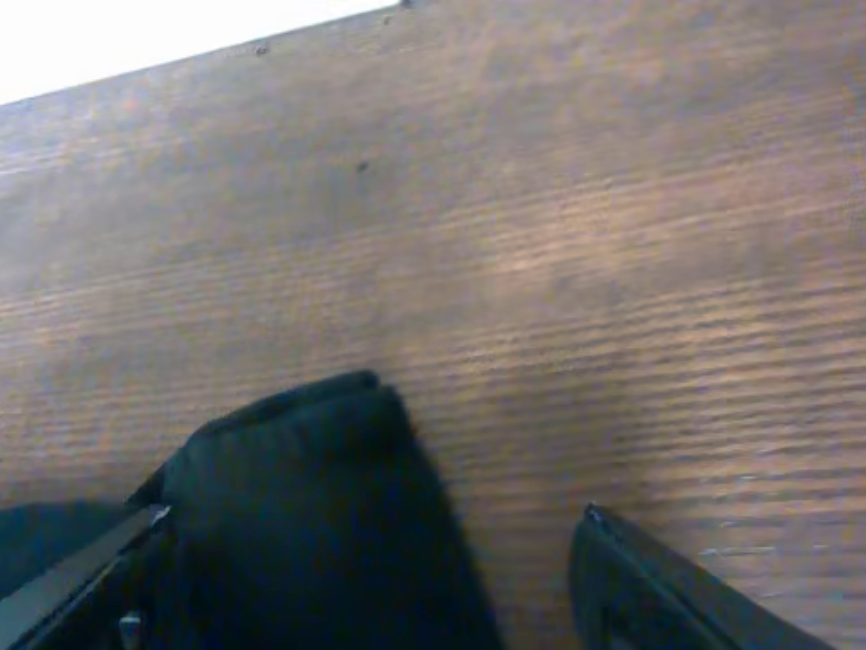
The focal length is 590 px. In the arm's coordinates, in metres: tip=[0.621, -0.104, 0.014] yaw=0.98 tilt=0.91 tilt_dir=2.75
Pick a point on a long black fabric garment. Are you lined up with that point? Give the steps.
Long black fabric garment: pixel (327, 566)
Going straight down, the gripper lands at: (396, 547)
Error right in the image ≈ -0.013 m
Error up in the image ≈ -0.004 m
Image right, in the arm's axes = (cos(yaw), sin(yaw)) = (cos(0.98), sin(0.98)) = (0.557, 0.830)
Image up, in the arm's axes = (-sin(yaw), cos(yaw)) = (-0.830, 0.557)
Move = error right · image right + error up · image up = -0.013 · (0.557, 0.830) + (-0.004) · (-0.830, 0.557) = (-0.004, -0.013) m
Goal = tip + move = (0.621, -0.104) + (-0.004, -0.013) = (0.617, -0.117) m
Distance to move = √((-0.004)² + (-0.013)²) = 0.014 m
Lined up (within 0.02 m)? 0.014 < 0.02, so yes
